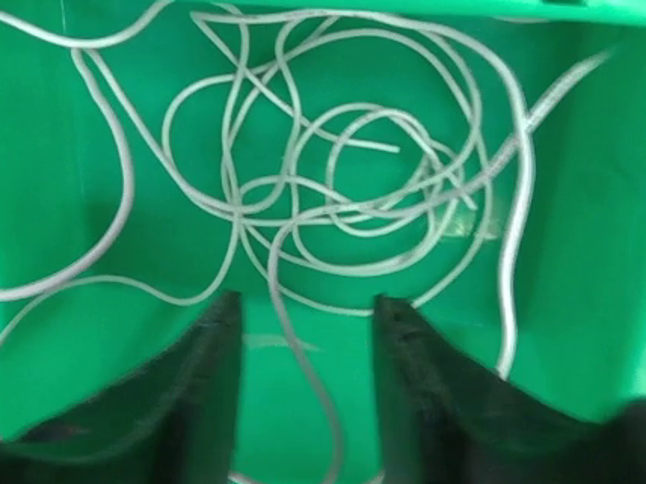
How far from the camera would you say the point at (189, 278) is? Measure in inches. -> Estimated at 8.4 inches.
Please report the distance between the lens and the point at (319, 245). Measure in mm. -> About 201 millimetres.
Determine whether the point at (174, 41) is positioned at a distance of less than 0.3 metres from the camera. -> Yep.
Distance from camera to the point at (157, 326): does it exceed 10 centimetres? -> Yep.
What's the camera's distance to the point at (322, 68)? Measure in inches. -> Depth: 7.1 inches.
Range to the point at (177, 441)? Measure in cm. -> Its depth is about 7.7 centimetres.
